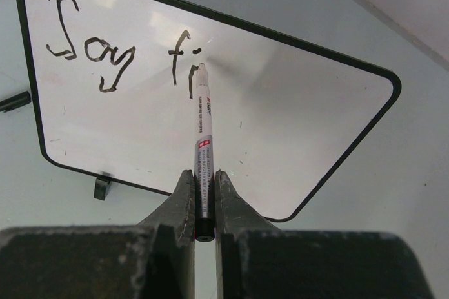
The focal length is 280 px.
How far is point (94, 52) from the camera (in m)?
0.228
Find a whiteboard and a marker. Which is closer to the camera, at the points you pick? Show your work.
Whiteboard: at (301, 98), depth ~ 23.9 cm
Marker: at (204, 210), depth ~ 9.0 cm
Comparison: 9.0 < 23.9
Closer: marker
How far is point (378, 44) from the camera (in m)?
0.425
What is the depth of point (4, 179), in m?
0.325
